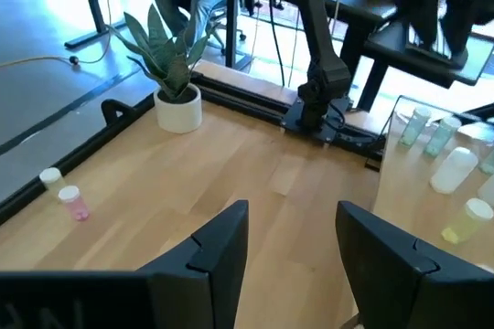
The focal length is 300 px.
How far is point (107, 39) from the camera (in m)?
2.825
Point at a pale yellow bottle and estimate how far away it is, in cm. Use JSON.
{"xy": [475, 215], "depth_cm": 31.3}
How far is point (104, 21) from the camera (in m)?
2.885
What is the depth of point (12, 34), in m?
2.665
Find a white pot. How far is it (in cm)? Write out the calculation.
Location: (177, 115)
Endpoints: (156, 113), (201, 106)
Apparent size = sqrt((201 - 156)^2 + (113 - 106)^2) = 46 px
Real size ≈ 9.7 cm
Distance from the camera = focal length * real size / apparent size = 300 * 9.7 / 46 = 63.3 cm
